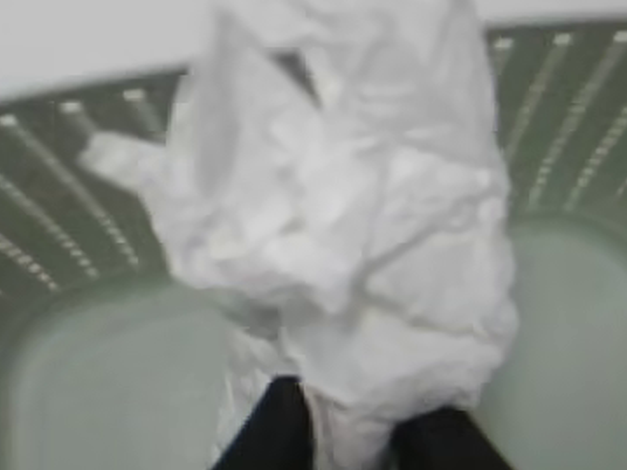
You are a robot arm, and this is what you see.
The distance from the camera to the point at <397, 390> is 10 cm.
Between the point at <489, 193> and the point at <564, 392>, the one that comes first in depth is the point at <489, 193>.
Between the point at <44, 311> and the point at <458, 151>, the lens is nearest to the point at <458, 151>.
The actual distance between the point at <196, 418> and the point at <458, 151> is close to 14 cm.
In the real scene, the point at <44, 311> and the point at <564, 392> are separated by 13 cm, point to point.
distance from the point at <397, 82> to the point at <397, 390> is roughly 4 cm
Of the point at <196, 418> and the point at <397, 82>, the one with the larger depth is the point at <196, 418>.
